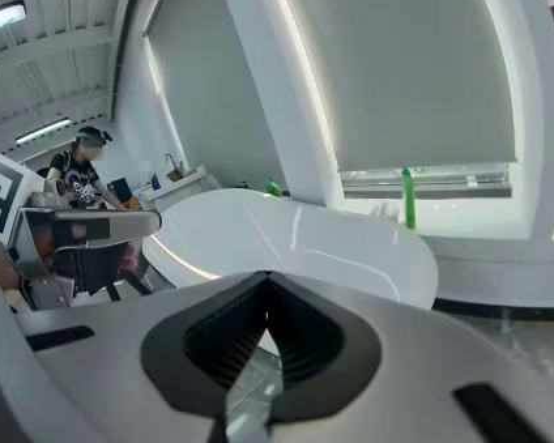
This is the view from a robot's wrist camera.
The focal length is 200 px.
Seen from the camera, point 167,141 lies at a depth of one hundred eighty-eight centimetres.
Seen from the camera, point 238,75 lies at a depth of ninety-nine centimetres.
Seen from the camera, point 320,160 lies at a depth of eighty-four centimetres.
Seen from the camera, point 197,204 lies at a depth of one hundred nineteen centimetres.
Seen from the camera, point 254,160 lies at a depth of one hundred thirty-one centimetres.
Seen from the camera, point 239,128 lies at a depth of one hundred twenty-three centimetres.
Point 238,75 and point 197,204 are eighty-seven centimetres apart.
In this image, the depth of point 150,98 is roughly one hundred sixty-four centimetres.
